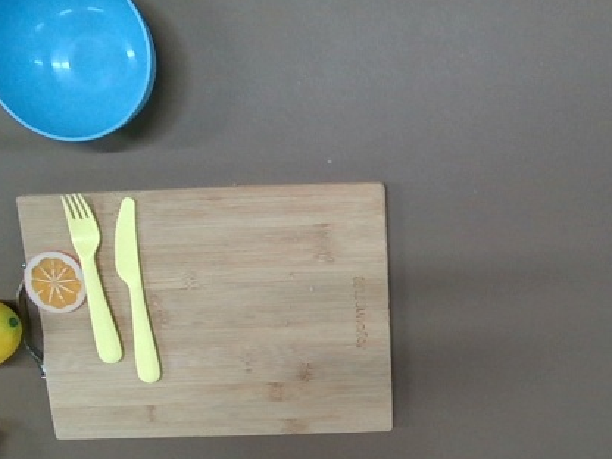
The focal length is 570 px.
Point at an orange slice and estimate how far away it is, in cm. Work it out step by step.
Position in the image: (53, 284)
Edge pixels: (54, 252), (54, 312)
Span in pixels = 312 − 252 = 60 px
Actual span ≈ 5.7 cm
Depth = focal length × actual span ÷ span in pixels = 570 × 5.7 ÷ 60 = 54.1 cm
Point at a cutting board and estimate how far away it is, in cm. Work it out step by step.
Position in the image: (267, 277)
Edge pixels: (40, 317), (387, 306)
Span in pixels = √((387 − 40)² + (317 − 306)²) = 347 px
Actual span ≈ 32.5 cm
Depth = focal length × actual span ÷ span in pixels = 570 × 32.5 ÷ 347 = 53.4 cm
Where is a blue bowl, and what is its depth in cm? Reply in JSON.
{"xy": [63, 40], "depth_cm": 48.0}
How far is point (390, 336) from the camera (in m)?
0.546
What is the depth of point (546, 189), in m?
0.521
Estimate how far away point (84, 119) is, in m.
0.482
